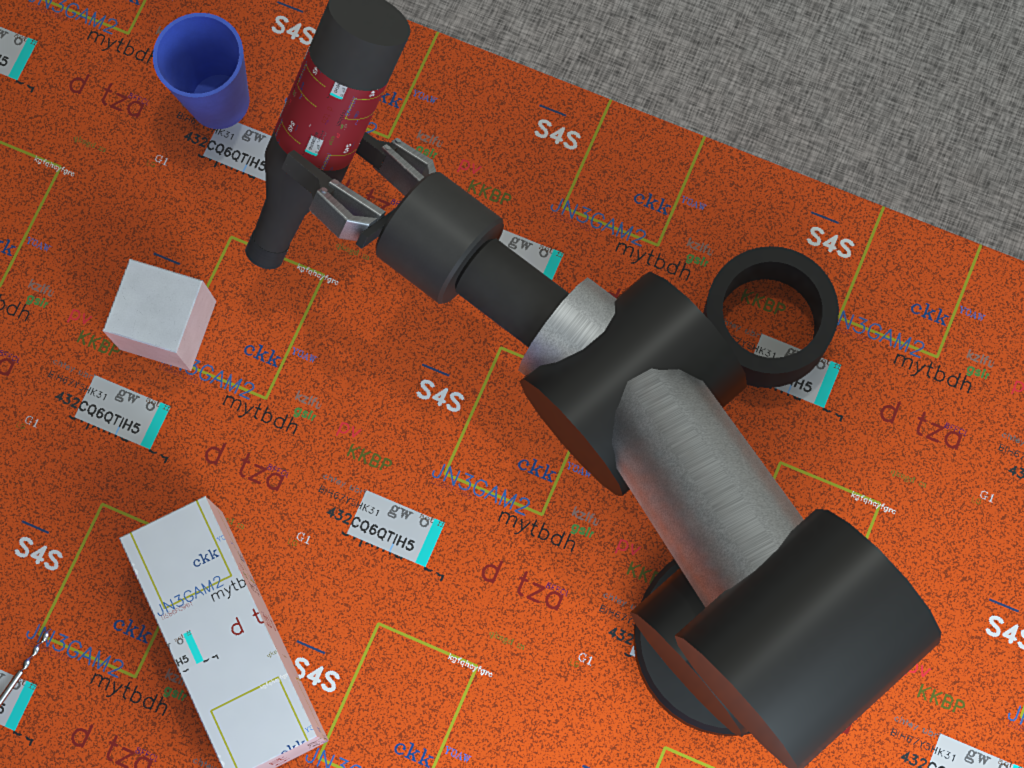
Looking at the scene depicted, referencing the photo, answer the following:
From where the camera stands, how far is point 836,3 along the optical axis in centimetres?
224.6

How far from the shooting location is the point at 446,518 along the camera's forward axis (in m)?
1.436

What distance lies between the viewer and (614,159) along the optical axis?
1.500 m

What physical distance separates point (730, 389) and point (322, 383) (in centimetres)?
34.6

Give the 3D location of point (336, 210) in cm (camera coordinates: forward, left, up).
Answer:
(129.5, 12.2, 12.1)

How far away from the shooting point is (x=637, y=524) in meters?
1.432

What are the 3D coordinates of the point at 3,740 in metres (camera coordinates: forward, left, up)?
(1.406, 0.384, -0.269)

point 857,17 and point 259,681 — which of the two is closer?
point 259,681

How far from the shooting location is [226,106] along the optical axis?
1463 millimetres

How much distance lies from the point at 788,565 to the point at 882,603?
0.195 feet

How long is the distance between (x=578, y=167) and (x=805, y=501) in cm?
32.3

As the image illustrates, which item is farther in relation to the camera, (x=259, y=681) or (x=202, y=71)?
(x=202, y=71)

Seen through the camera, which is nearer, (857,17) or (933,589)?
(933,589)

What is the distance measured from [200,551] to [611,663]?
31.9 cm

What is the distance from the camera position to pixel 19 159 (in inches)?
59.56

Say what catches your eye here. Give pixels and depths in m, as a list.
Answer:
- cube [160, 314]: 1.417 m

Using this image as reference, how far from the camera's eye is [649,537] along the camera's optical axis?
142.9cm

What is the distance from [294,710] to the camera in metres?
1.333
